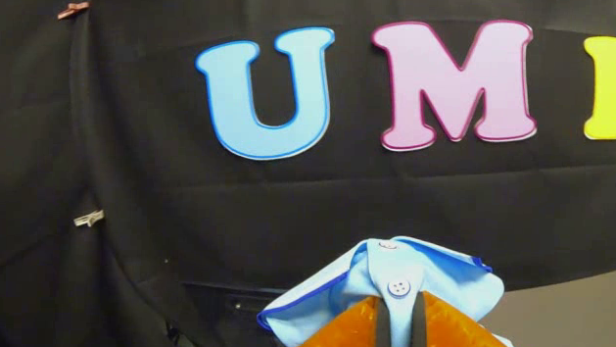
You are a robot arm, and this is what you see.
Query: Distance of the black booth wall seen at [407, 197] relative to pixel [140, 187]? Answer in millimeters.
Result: ~740mm
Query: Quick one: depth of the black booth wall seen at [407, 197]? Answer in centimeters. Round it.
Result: ~71cm
